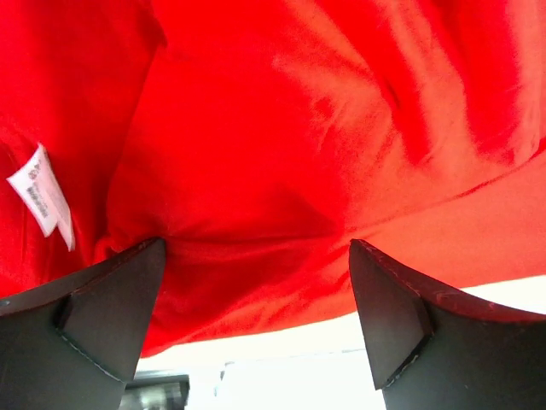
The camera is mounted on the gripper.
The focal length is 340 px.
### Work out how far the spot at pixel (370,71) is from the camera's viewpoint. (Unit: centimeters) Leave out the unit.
12.0

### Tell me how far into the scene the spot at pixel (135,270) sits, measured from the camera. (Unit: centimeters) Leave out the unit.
12.0

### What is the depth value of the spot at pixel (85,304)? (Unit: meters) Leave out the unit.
0.088

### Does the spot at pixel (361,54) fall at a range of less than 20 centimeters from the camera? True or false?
True.

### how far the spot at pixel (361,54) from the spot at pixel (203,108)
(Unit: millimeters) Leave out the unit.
58

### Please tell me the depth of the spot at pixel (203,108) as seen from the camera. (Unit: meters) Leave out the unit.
0.115

